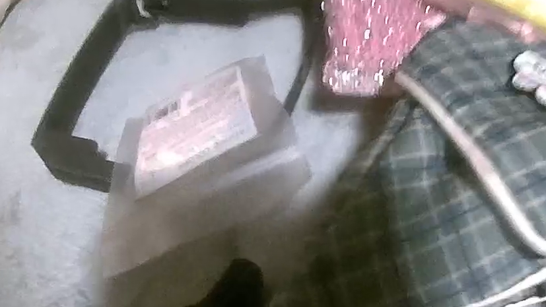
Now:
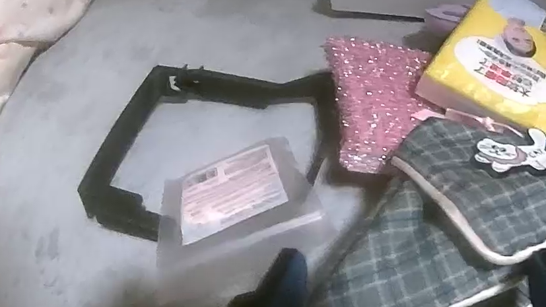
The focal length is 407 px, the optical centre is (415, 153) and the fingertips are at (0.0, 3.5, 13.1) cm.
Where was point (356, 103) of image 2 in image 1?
[346, 8]
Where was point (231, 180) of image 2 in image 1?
[193, 113]
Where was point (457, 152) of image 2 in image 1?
[487, 70]
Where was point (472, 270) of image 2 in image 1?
[514, 251]
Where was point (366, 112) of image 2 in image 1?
[358, 18]
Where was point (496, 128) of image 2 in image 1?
[533, 39]
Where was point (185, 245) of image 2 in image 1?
[138, 199]
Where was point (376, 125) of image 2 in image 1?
[371, 33]
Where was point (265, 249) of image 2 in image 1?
[227, 202]
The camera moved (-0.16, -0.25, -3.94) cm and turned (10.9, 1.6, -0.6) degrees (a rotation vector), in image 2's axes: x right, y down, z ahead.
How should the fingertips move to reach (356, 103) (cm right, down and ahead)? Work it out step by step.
Match in image 1: (346, 8)
Lens distortion: too large to triangulate
Depth ≈ 18.5 cm
Right of the camera = (x - centre x) * depth / focal length = (356 - 415) * 18.5 / 407 = -2.7 cm
Down from the camera = (y - centre y) * depth / focal length = (103 - 153) * 18.5 / 407 = -2.3 cm
From the fingertips = (right, down, depth) - fingertips = (-2.7, -2.3, 18.5) - (0.0, 3.5, 13.1) = (-2.7, -5.8, 5.4) cm
Is that point where the fingertips would close? no
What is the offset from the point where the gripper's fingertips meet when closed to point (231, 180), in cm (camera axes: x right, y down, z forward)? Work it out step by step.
Match in image 1: (193, 113)
Lens distortion: too large to triangulate
Depth ≈ 16.9 cm
Right of the camera ≈ -8.2 cm
Down from the camera ≈ 1.2 cm
From the fingertips = (right, down, depth) - fingertips = (-8.2, 1.2, 16.9) - (0.0, 3.5, 13.1) = (-8.2, -2.3, 3.8) cm
Is that point where the fingertips would close? no
